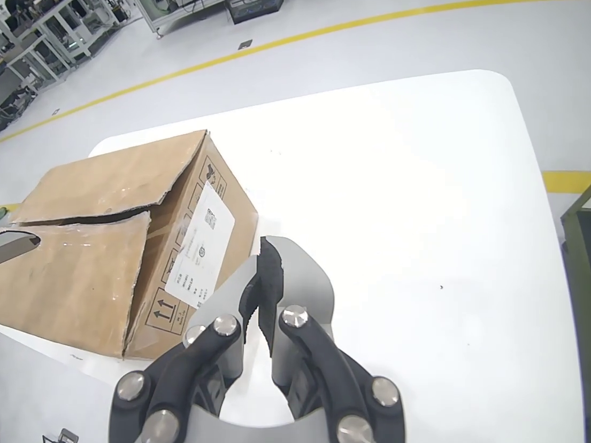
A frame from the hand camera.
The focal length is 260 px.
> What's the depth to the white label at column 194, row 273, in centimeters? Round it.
28 cm
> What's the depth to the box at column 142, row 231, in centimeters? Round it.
24 cm
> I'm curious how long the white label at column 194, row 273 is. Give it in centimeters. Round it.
13 cm
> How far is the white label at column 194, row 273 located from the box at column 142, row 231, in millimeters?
70 mm
